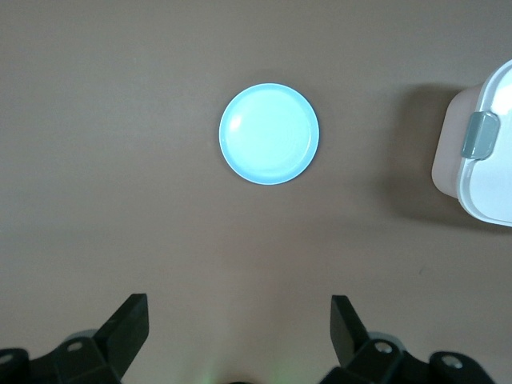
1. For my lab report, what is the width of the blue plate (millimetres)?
186
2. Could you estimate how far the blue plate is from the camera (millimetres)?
586
